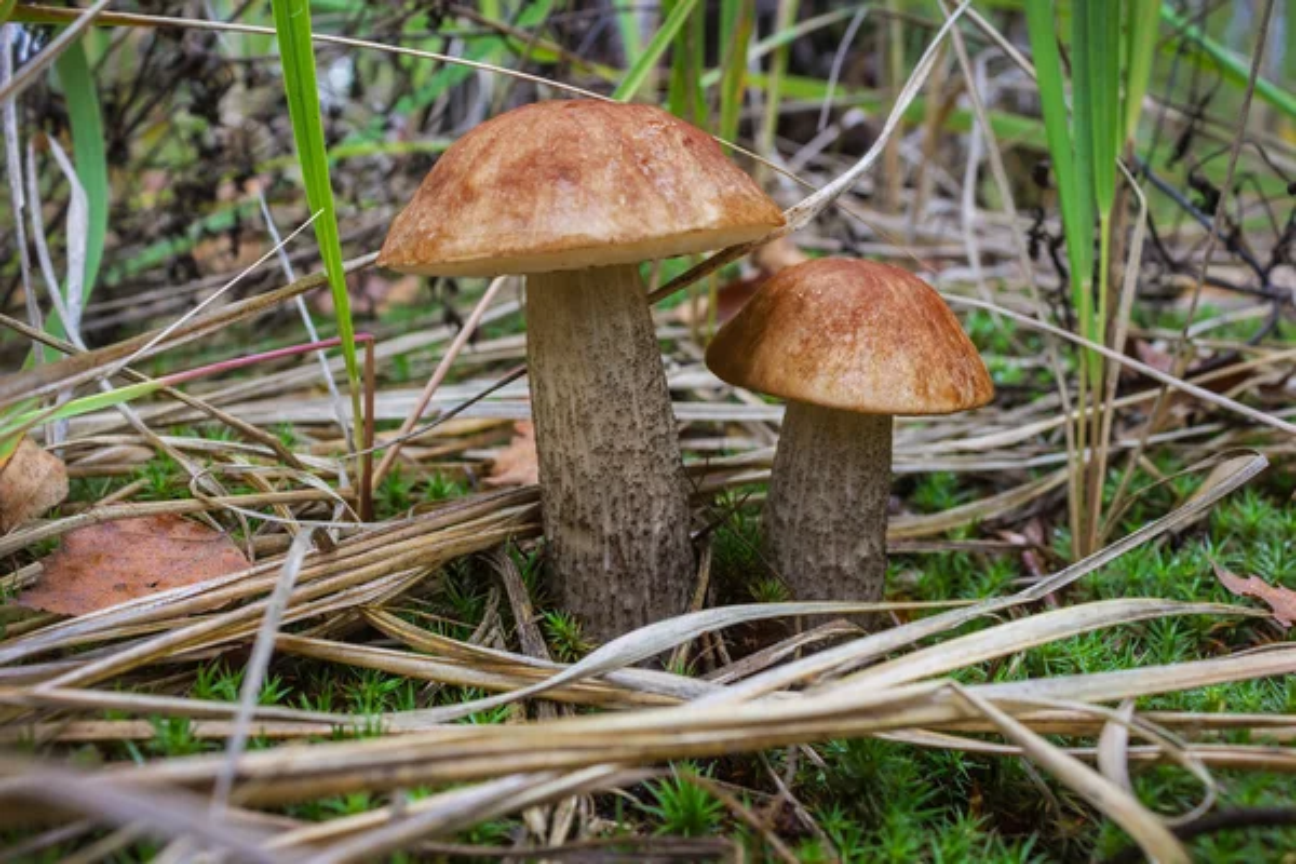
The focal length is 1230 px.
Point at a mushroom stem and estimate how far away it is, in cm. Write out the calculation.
Pixel: (605, 452)
Endpoints: (579, 271), (631, 625)
Size in the image = sqrt((631 - 579)^2 + (625 - 271)^2) = 358 px
Physical size ≈ 8.6 cm
Depth = focal length * physical size / size in the image = 1230 * 8.6 / 358 = 29.5 cm
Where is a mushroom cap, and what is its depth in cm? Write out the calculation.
Pixel: (577, 195)
Endpoints: (392, 225), (750, 178)
Size in the image = sqrt((750 - 392)^2 + (225 - 178)^2) = 361 px
Physical size ≈ 7.4 cm
Depth = focal length * physical size / size in the image = 1230 * 7.4 / 361 = 25.2 cm
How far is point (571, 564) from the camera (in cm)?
30.2
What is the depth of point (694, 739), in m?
0.22
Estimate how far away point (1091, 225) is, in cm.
32.4
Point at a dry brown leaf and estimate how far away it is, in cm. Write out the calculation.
Pixel: (130, 562)
Endpoints: (22, 592), (232, 543)
Size in the image = sqrt((232 - 22)^2 + (592 - 543)^2) = 216 px
Physical size ≈ 4.9 cm
Depth = focal length * physical size / size in the image = 1230 * 4.9 / 216 = 27.9 cm
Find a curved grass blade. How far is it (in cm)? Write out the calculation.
Pixel: (87, 152)
Endpoints: (76, 42), (89, 299)
Size in the image = sqrt((89 - 76)^2 + (299 - 42)^2) = 257 px
Physical size ≈ 7.2 cm
Depth = focal length * physical size / size in the image = 1230 * 7.2 / 257 = 34.5 cm
